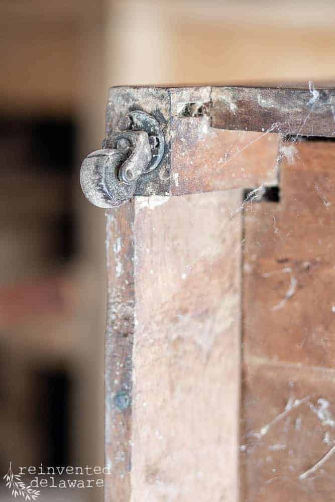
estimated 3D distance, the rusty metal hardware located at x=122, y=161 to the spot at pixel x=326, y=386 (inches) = 6
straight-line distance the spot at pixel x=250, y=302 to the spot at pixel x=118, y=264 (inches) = 4
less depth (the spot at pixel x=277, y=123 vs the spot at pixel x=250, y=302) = spot at pixel x=277, y=123
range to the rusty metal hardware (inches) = 17
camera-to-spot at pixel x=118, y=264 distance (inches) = 19
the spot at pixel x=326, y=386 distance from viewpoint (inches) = 19
